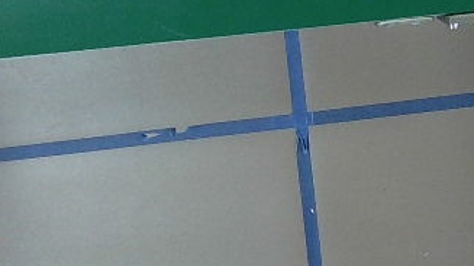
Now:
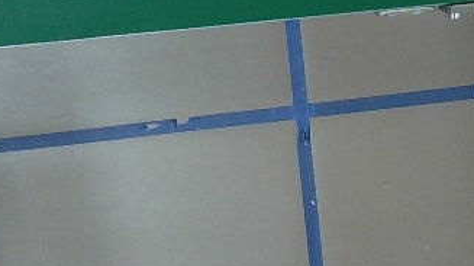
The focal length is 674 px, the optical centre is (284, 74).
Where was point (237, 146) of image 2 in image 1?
[236, 154]
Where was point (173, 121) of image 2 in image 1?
[172, 130]
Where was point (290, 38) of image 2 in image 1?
[289, 48]
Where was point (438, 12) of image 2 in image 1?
[437, 22]
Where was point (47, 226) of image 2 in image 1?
[46, 235]
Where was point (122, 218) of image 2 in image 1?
[121, 227]
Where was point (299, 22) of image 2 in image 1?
[298, 33]
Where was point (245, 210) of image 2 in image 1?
[245, 218]
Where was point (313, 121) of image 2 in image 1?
[312, 129]
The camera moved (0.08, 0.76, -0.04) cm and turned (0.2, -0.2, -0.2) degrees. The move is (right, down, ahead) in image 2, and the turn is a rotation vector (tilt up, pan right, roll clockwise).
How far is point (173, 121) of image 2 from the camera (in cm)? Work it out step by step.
Match in image 1: (172, 130)
Lens distortion: small
Corrected for the turn = (172, 130) rotated by (-0.2, 0.2, 0.2) degrees = (174, 132)
Parallax in y = 132 - 121 = 11 px
Pixels from centre = 132 - 74 = 58 px
Depth = (focal length * move down - pixels from centre * move ahead) / parallax = (674 * 0.76 - 58 * (-0.04)) / 11 = (512.24 - (-2.32)) / 11 = 514.56 / 11 = 46.8 cm
